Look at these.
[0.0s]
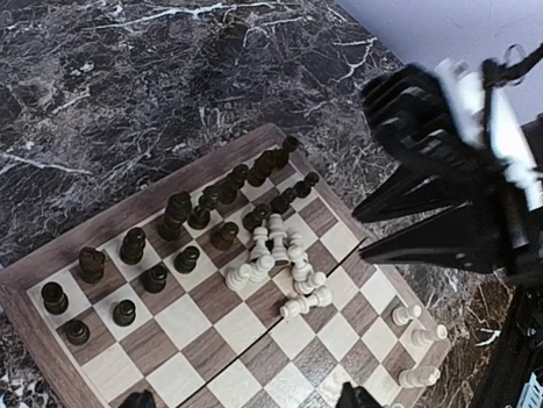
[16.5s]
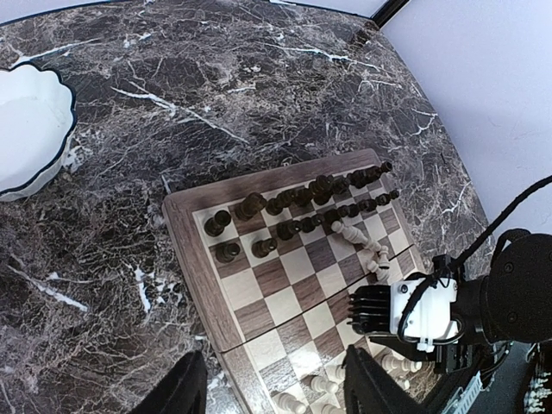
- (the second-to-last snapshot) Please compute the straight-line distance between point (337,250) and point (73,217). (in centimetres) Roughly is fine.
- About 22 cm
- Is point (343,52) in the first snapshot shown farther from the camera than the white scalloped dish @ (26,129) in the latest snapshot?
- Yes
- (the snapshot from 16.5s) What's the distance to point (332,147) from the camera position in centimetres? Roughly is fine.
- About 39 cm
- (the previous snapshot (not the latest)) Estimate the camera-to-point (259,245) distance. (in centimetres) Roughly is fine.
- About 30 cm
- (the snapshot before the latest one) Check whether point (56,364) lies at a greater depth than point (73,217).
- No
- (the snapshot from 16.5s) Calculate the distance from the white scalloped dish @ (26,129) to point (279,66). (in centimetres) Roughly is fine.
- About 34 cm
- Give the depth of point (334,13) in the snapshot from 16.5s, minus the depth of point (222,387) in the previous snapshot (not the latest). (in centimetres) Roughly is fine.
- 29 cm
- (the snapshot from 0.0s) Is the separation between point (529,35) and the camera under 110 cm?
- Yes
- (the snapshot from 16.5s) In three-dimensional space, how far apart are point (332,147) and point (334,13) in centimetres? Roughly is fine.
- About 39 cm
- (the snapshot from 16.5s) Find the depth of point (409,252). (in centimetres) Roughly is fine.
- About 36 cm
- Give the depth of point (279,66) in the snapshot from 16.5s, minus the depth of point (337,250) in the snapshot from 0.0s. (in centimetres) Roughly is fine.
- 5 cm
